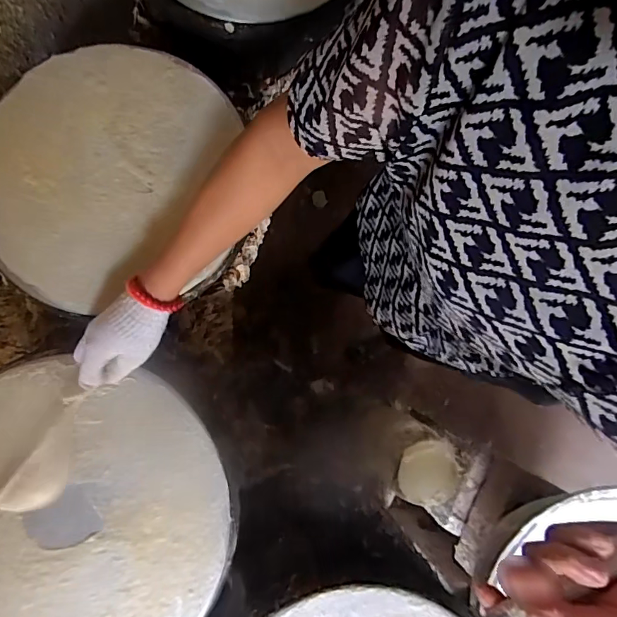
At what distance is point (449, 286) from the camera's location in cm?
32.6

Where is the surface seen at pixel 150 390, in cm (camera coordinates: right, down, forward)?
(-19.7, 9.5, 51.3)

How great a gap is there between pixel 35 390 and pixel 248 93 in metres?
0.628

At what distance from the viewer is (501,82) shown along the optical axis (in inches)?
7.73

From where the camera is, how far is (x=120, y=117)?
503mm

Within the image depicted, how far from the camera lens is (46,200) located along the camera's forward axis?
0.491 metres

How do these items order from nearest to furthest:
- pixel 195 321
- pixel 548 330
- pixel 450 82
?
1. pixel 450 82
2. pixel 548 330
3. pixel 195 321

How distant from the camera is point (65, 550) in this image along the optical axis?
491 millimetres

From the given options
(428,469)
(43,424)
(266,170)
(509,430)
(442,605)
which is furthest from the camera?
(509,430)

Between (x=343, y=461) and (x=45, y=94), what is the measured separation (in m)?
0.863

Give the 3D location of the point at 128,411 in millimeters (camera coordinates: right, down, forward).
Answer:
(-221, 119, 506)

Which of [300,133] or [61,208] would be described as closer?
[300,133]

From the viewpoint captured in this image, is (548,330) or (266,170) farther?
(266,170)

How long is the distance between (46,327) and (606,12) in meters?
0.676

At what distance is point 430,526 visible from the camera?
1.361m

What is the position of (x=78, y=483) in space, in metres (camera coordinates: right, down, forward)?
(-0.270, 0.199, 0.491)

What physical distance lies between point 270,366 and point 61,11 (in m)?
1.126

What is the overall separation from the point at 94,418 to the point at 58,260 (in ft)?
0.652

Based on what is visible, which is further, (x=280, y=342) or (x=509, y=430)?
(x=509, y=430)

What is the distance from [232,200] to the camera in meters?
0.398

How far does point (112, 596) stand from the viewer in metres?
0.506

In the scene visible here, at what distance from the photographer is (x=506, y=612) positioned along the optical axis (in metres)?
0.368

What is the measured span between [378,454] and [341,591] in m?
0.449
